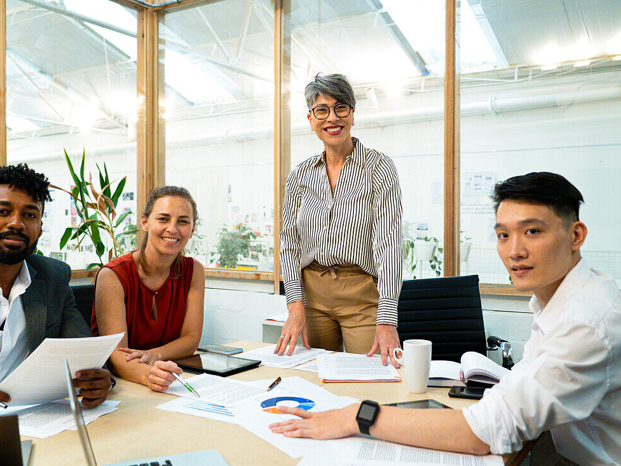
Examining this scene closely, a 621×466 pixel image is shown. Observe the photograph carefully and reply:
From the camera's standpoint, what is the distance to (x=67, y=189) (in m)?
4.40

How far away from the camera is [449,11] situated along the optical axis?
11.6ft

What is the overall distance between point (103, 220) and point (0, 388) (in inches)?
133

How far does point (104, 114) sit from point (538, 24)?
3650 millimetres

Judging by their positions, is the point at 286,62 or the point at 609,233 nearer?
the point at 609,233

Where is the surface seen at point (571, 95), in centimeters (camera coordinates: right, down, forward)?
(171, -91, 327)

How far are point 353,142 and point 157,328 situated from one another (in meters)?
1.14

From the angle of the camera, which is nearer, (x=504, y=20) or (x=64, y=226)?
(x=504, y=20)

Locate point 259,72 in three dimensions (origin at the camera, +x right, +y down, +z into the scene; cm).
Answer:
(-44, -139, 435)

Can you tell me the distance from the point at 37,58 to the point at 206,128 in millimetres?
1454

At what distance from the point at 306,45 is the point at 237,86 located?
74 cm

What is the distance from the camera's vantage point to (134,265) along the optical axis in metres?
1.97

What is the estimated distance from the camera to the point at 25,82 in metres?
3.99

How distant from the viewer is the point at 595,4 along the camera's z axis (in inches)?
124

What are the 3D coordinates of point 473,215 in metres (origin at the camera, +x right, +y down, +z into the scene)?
(1.15, -0.12, 3.50)

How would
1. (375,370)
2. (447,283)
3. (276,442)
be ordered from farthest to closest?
(447,283), (375,370), (276,442)

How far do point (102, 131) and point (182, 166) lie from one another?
766mm

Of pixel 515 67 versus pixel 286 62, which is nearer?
pixel 515 67

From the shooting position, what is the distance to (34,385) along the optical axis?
1.18 metres

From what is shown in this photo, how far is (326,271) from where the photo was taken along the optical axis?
211 cm

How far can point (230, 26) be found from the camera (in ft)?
14.7

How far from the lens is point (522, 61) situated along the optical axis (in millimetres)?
3404

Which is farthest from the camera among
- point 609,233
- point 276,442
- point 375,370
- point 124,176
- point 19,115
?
point 124,176
